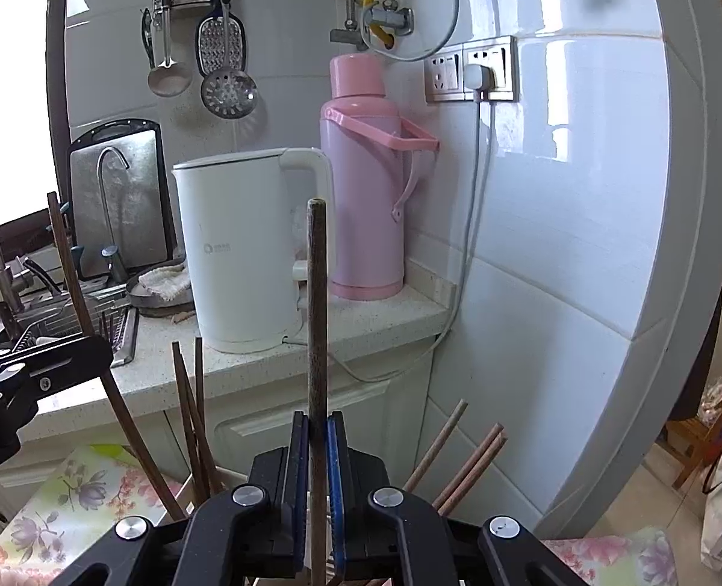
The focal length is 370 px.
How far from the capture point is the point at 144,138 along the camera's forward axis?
0.72 m

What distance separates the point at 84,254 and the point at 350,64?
0.73 meters

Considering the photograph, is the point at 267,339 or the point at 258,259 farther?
the point at 267,339

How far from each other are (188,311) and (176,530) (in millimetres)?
557

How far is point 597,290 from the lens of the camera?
34.7 centimetres

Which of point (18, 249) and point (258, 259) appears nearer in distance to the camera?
point (258, 259)

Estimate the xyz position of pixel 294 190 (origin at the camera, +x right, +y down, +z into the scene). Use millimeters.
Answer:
(-86, -140, 483)

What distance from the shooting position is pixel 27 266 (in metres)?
0.59

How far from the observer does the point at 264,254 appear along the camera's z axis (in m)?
0.44

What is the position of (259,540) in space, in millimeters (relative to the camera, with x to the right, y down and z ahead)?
(-20, 51, 63)

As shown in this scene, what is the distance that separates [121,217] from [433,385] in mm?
789

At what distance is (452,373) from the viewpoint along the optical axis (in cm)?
61.5

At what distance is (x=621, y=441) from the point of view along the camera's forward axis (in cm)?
48.7

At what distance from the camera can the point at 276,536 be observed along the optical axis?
0.211 feet

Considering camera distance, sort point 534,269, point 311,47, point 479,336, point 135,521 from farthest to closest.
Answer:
1. point 311,47
2. point 479,336
3. point 534,269
4. point 135,521

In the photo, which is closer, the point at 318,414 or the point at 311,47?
the point at 318,414

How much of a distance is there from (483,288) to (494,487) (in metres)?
0.34

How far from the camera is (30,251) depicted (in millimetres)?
725

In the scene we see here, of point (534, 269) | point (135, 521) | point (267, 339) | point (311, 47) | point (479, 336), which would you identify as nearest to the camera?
point (135, 521)

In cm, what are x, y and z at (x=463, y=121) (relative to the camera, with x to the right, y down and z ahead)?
(14.9, -24.3, 47.2)

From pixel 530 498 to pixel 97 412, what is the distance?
24.81 inches

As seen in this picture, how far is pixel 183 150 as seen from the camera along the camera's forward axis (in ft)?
2.29

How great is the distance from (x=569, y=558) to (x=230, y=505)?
16.01 inches
